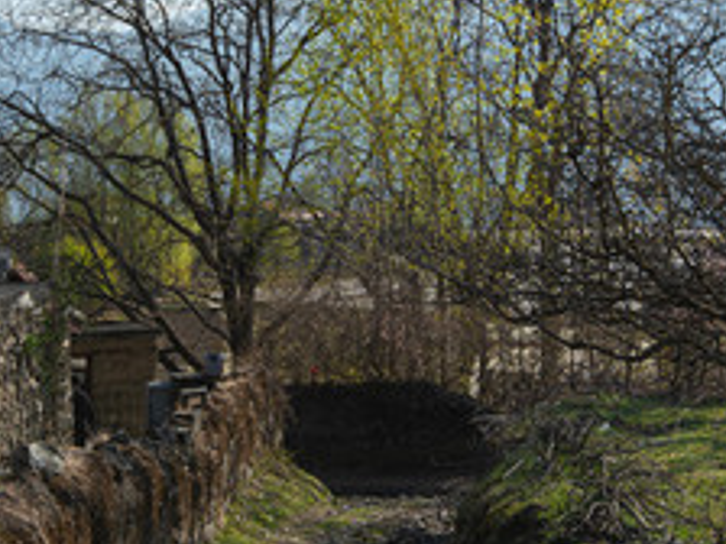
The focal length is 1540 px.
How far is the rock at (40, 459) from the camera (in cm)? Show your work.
Edge pixels: (11, 455), (64, 462)
True span ≈ 30.2 cm
Apparent span = sqrt((64 - 11)^2 + (462 - 455)^2) = 53 px
Distance from the camera = focal length * true span / apparent span = 1540 * 30.2 / 53 = 877.5 cm
